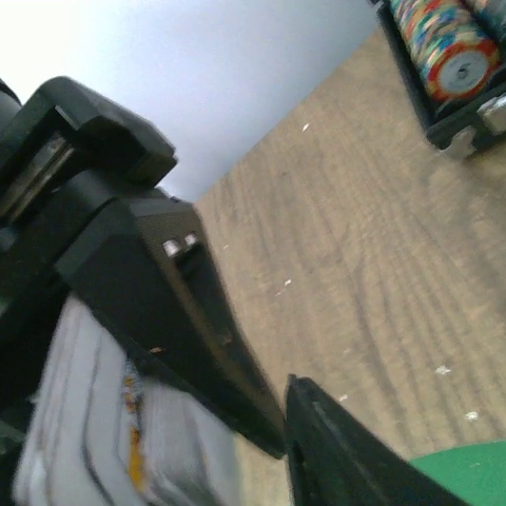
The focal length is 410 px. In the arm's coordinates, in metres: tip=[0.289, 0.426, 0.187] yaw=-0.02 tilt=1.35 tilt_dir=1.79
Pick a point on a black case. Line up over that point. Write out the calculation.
Black case: at (463, 127)
Where the gripper would land: (204, 401)
Offset right in the image: about 0.088 m
Offset up in the image: about 0.185 m
Image right, in the arm's axes = (cos(yaw), sin(yaw)) = (cos(-0.02), sin(-0.02)) = (1.000, -0.020)
Image up, in the arm's axes = (-sin(yaw), cos(yaw)) = (0.020, 1.000)
Move = offset right * image right + offset up * image up = 0.088 * (1.000, -0.020) + 0.185 * (0.020, 1.000) = (0.092, 0.183) m
New position = tip + move = (0.289, 0.426) + (0.092, 0.183) = (0.381, 0.609) m
Length of the move = sqrt(0.092^2 + 0.183^2) = 0.205 m
Lined up before moving (within 0.02 m)? 0.205 >= 0.02, so no
